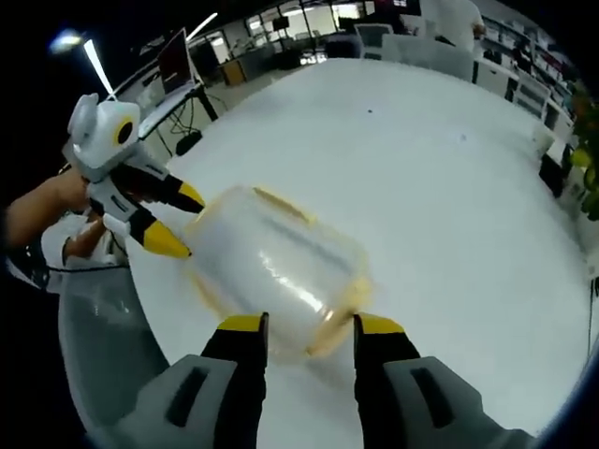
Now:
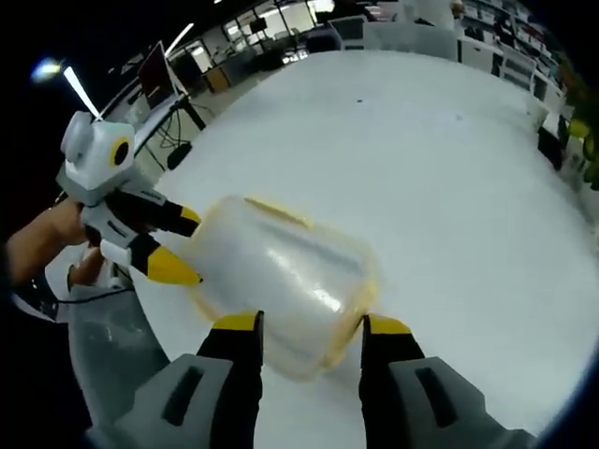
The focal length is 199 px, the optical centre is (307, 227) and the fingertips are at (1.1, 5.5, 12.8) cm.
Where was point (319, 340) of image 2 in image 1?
[306, 329]
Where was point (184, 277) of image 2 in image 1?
[177, 250]
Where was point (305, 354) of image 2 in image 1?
[290, 340]
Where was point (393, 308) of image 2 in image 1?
[382, 308]
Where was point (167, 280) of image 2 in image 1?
[160, 251]
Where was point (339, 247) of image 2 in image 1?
[335, 245]
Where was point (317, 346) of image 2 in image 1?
[303, 334]
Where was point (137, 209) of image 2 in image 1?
[139, 182]
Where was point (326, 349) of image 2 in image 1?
[315, 339]
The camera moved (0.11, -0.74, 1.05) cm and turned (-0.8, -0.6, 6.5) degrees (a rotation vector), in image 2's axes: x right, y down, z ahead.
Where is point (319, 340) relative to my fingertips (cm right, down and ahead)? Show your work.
Same point in image 1: (306, 329)
Lens distortion: too large to triangulate
Depth ~ 14.3 cm
Right of the camera ~ 1.0 cm
Down from the camera ~ 9.2 cm
From the fingertips = (right, down, depth) - fingertips = (1.0, 9.2, 14.3) - (1.1, 5.5, 12.8) = (-0.1, 3.7, 1.5) cm
If I closed now, would that point be between the fingertips? no
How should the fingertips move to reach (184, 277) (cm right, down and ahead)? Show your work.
Same point in image 1: (177, 250)
Lens distortion: too large to triangulate
Depth ~ 13.6 cm
Right of the camera ~ -10.0 cm
Down from the camera ~ 4.1 cm
From the fingertips = (right, down, depth) - fingertips = (-10.0, 4.1, 13.6) - (1.1, 5.5, 12.8) = (-11.1, -1.4, 0.8) cm
If I closed now, would that point be between the fingertips? no
